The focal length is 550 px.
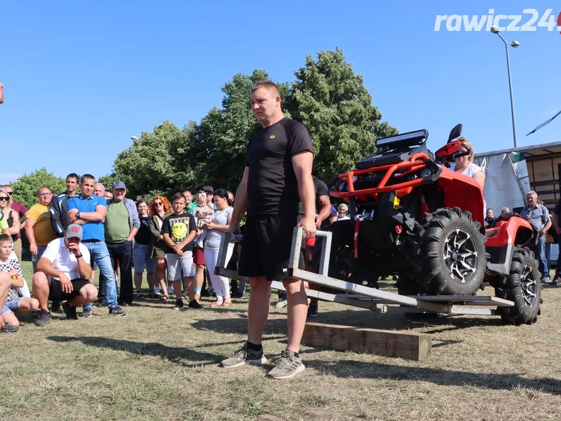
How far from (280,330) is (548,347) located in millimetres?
2478

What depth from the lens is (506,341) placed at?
4804 millimetres

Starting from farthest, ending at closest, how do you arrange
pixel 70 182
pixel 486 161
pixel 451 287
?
pixel 486 161
pixel 70 182
pixel 451 287

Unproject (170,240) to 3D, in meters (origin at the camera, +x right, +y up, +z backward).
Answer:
(-1.61, -0.44, -8.07)

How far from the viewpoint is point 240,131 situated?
122ft

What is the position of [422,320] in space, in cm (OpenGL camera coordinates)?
(164, -126, -629)

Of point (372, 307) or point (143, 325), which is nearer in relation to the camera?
point (372, 307)

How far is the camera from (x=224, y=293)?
799 cm

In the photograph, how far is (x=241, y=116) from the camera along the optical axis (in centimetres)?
3867

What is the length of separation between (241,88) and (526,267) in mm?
37402

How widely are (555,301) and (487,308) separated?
3101mm

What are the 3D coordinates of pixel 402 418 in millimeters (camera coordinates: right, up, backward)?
(609, -1038, -2730)

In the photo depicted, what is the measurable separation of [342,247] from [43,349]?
287 cm

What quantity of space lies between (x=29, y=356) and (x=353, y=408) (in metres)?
2.84

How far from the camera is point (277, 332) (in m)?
5.44

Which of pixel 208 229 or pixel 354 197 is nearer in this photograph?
pixel 354 197

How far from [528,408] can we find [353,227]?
105 inches

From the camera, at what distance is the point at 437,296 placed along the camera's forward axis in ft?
15.1

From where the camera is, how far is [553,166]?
49.6 ft

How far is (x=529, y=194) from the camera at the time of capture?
11620 mm

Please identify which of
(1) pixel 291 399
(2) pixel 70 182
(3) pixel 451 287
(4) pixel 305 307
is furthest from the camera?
(2) pixel 70 182

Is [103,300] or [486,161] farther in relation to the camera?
[486,161]

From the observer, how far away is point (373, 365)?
3.92 metres
